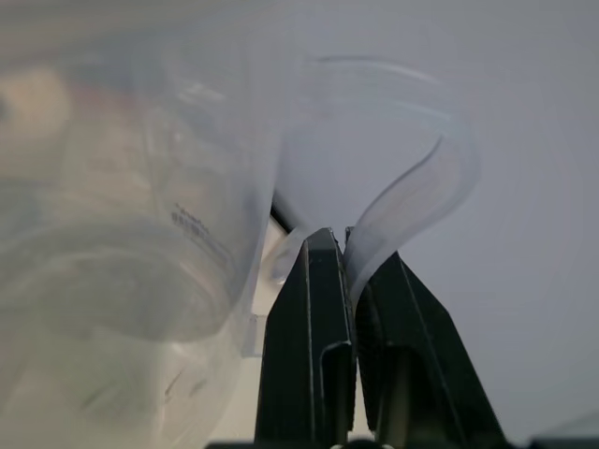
Is point 392,301 nearer to the point the photo was taken from than point 126,104?
Answer: yes
How far away from the viewer does point 120,112 sit? Measure in m.
Answer: 0.150 m from the camera.
Point 445,326 vs point 27,90: is the first one nearer the camera?
Answer: yes
From where the camera sits, does point 357,309 lie nearer than point 85,83?
Answer: yes
